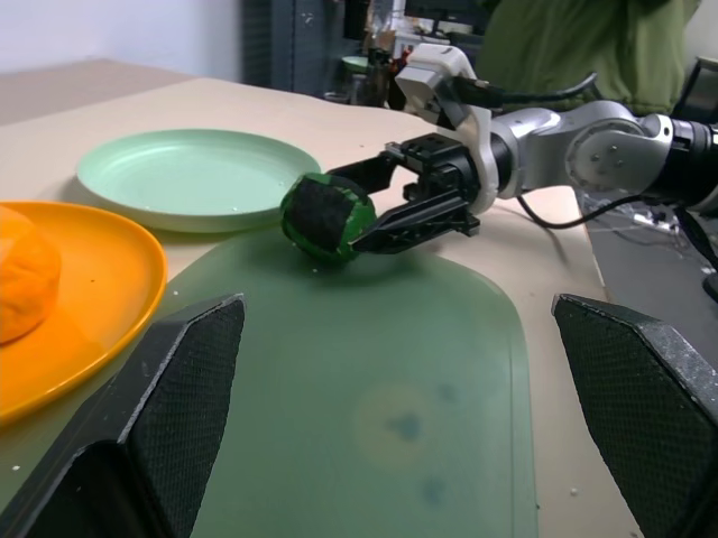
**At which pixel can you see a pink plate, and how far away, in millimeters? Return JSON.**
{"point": null, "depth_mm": null}

**Give the depth of the point at <429, 361> relative to the camera. Use millimeters. Return JSON.**
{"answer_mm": 234}

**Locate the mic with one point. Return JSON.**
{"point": null}

**Is there a pale green plate in view? Return JSON.**
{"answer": true}

**Please determine how far apart the point at <468, 285> and the point at <580, 259> are. Use millimeters. Return JSON.**
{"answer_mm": 118}

